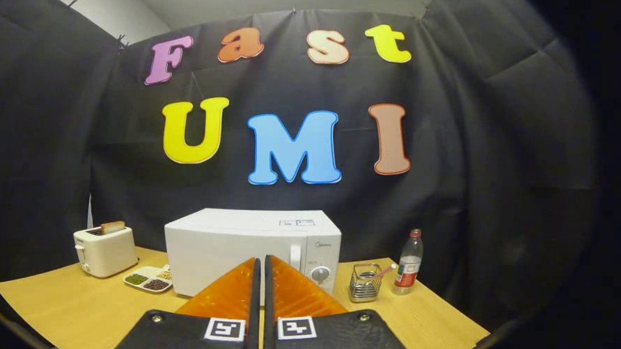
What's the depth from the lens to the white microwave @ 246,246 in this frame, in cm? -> roughly 44.2 centimetres
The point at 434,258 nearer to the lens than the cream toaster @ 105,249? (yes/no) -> no
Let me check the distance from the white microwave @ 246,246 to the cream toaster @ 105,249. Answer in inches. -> roughly 18.6 inches
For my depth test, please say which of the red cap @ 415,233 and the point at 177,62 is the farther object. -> the point at 177,62
